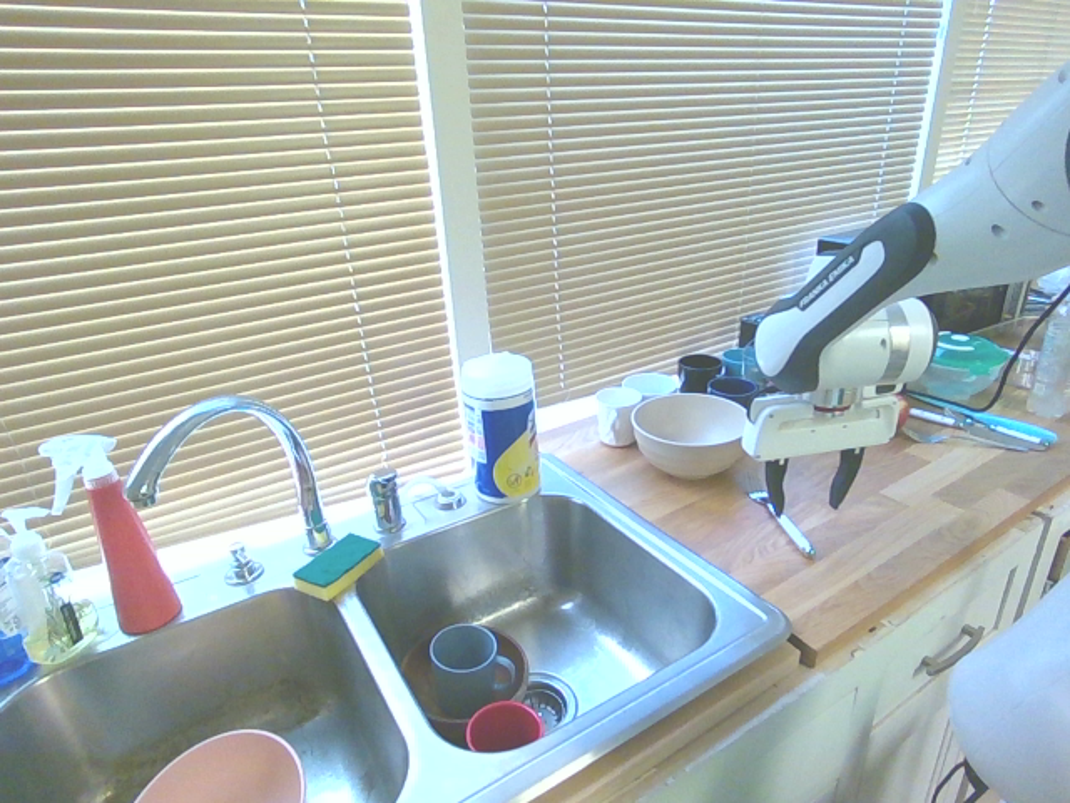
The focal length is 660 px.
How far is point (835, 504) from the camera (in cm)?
89.1
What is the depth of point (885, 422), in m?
0.831
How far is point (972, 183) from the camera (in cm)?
47.4
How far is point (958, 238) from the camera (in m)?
0.485
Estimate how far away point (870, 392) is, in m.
0.786
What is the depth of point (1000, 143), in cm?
44.9
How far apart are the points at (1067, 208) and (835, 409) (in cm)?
40.3
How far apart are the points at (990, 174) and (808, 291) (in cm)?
17.9
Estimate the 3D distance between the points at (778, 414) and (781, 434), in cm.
3.0
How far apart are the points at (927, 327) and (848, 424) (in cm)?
19.7
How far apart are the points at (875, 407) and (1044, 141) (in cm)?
45.1
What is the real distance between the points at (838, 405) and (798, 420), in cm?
5.0
